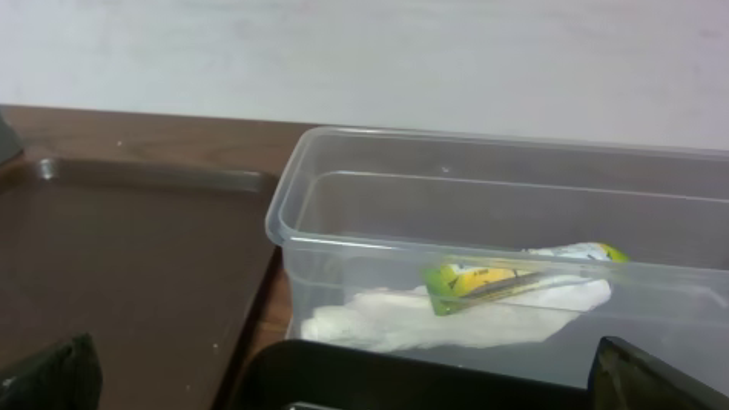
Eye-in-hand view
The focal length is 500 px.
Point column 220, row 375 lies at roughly 288mm from the camera.
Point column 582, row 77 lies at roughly 558mm from the camera.
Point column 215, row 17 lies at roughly 572mm from the camera.
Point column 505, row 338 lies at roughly 308mm from the camera.
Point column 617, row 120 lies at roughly 577mm from the camera.
